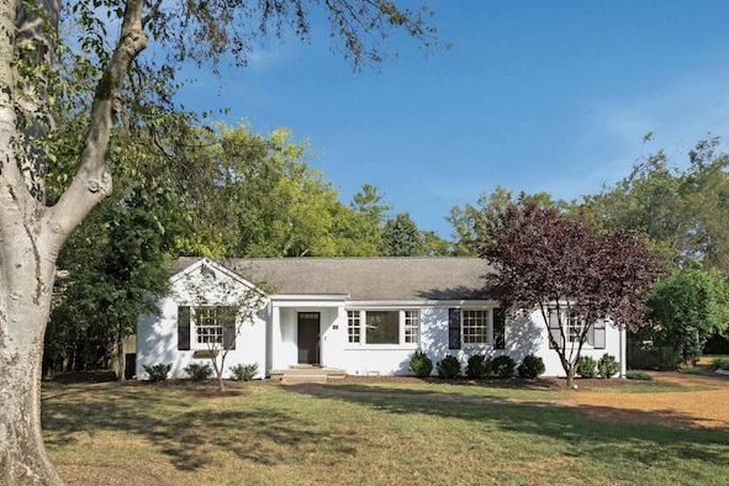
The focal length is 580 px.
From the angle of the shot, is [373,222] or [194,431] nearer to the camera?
[194,431]

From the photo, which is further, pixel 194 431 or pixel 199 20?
pixel 194 431

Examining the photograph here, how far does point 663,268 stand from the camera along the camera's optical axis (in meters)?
18.7

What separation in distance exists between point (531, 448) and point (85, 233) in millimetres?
13503

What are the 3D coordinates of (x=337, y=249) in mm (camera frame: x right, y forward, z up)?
(-1941, 41523, -485)

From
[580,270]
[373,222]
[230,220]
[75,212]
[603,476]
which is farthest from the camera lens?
[373,222]

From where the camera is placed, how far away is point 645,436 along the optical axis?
33.7ft

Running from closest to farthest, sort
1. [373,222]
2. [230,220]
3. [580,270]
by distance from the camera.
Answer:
[230,220] → [580,270] → [373,222]

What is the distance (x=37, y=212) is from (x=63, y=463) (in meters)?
3.76

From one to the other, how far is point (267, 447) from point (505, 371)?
44.7 ft

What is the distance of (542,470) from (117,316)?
1452cm

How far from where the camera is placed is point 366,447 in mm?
9128

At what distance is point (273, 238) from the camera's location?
37.0 metres

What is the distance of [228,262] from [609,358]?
1428cm

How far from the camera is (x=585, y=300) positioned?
1792cm

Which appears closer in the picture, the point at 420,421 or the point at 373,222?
the point at 420,421

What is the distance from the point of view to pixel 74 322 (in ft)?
57.3

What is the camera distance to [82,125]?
29.8 feet

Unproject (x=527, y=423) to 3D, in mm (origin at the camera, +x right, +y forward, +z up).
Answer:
(3177, 11396, -3528)

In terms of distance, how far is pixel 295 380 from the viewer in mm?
19643

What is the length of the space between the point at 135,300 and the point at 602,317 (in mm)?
14660

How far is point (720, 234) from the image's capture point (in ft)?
125

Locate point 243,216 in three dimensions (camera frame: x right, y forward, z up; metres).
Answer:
(-2.58, 12.41, 0.57)
